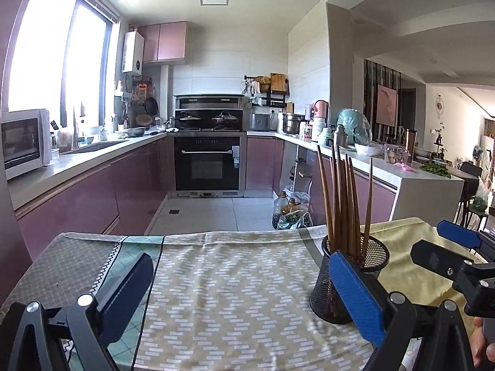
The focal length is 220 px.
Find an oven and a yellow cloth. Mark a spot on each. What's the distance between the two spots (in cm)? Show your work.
Oven: at (208, 162), depth ≈ 255.2 cm
Yellow cloth: at (394, 277), depth ≈ 29.9 cm
Gap in the image plane ≈ 82.0 cm
Depth gap = 255.2 - 29.9 = 225.3 cm
Straight-line distance = sqrt(gap in the image plane^2 + depth gap^2) = sqrt(82.0^2 + 225.3^2) = 239.8 cm
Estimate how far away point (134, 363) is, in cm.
16.3
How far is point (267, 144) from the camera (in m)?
2.55
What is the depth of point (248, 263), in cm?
36.4
